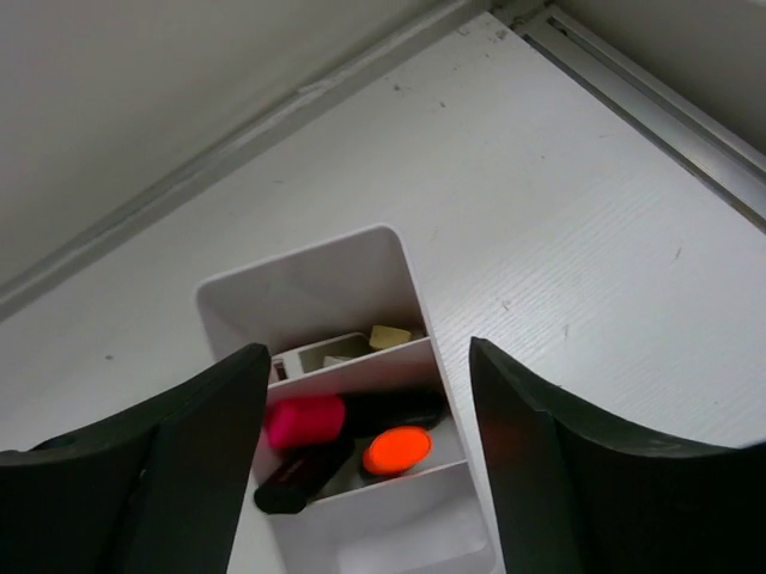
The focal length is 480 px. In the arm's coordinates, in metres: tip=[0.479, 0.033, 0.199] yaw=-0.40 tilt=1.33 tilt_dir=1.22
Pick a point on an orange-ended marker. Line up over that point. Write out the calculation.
Orange-ended marker: at (397, 449)
Spot straight below the gripper: (425, 422)
Error right in the picture ≈ -0.006 m
Error up in the picture ≈ -0.020 m
Picture right, in the arm's axes = (cos(yaw), sin(yaw)) = (cos(-0.40), sin(-0.40)) = (0.921, -0.389)
Picture up, in the arm's axes = (-sin(yaw), cos(yaw)) = (0.389, 0.921)
Move = error right × picture right + error up × picture up = -0.006 × (0.921, -0.389) + (-0.020) × (0.389, 0.921) = (-0.013, -0.016) m
New position = tip + move = (0.479, 0.033) + (-0.013, -0.016) = (0.466, 0.017) m
Distance to move = √((-0.013)² + (-0.016)²) = 0.021 m
Lined up already (within 0.02 m)? 0.021 ≥ 0.02, so no
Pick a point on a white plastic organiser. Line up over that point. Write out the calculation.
White plastic organiser: at (419, 523)
Spot straight below the gripper: (425, 422)
Error right in the picture ≈ -0.011 m
Error up in the picture ≈ -0.050 m
Picture right, in the arm's axes = (cos(yaw), sin(yaw)) = (cos(-0.40), sin(-0.40)) = (0.921, -0.389)
Picture up, in the arm's axes = (-sin(yaw), cos(yaw)) = (0.389, 0.921)
Move = error right × picture right + error up × picture up = -0.011 × (0.921, -0.389) + (-0.050) × (0.389, 0.921) = (-0.030, -0.042) m
New position = tip + move = (0.479, 0.033) + (-0.030, -0.042) = (0.449, -0.009) m
Distance to move = √((-0.030)² + (-0.042)²) = 0.052 m
Lined up already (within 0.02 m)? 0.052 ≥ 0.02, so no
